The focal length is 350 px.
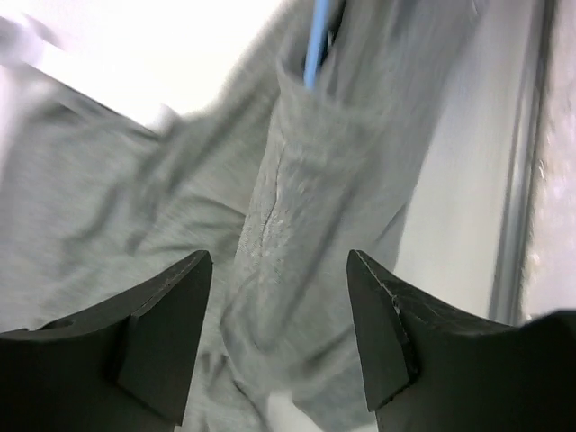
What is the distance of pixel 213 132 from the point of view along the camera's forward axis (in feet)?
1.07

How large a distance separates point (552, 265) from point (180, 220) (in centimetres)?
32.3

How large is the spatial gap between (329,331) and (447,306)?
21.1cm

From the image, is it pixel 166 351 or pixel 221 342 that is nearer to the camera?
pixel 166 351

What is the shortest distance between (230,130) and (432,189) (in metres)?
0.19

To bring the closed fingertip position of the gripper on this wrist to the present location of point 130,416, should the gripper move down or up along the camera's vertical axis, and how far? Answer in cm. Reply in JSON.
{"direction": "down", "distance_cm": 2.8}

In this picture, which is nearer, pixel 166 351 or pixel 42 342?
pixel 42 342

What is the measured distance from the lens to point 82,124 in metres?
0.34

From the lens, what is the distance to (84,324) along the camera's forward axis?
0.07 m

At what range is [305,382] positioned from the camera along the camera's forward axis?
304mm

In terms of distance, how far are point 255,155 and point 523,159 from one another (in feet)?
0.78

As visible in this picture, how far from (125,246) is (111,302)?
0.868ft

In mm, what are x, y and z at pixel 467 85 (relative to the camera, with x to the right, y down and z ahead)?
(157, -121, 310)

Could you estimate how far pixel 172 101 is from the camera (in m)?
0.35

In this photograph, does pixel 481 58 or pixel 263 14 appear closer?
pixel 481 58

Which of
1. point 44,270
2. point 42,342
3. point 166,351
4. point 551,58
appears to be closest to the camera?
point 42,342

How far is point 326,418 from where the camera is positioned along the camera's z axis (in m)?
0.32

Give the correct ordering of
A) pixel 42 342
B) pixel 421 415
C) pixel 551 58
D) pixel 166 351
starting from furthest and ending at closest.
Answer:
pixel 551 58 > pixel 166 351 > pixel 421 415 > pixel 42 342

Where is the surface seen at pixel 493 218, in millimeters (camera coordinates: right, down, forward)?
(179, -2, 307)

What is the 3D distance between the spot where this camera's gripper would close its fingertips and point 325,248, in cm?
12.6

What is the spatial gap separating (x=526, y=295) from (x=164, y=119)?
35.8cm

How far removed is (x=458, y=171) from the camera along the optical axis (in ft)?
1.02

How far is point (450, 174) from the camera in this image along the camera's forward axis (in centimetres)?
31.2

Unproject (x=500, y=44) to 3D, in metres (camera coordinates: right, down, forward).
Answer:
(0.185, -0.155, 0.305)

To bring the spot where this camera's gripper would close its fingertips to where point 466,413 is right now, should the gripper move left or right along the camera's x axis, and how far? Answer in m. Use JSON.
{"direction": "right", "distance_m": 0.035}

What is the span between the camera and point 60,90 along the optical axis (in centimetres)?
35.4

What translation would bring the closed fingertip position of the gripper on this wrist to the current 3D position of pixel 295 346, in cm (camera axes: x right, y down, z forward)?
(1.0, 8.7, 14.0)
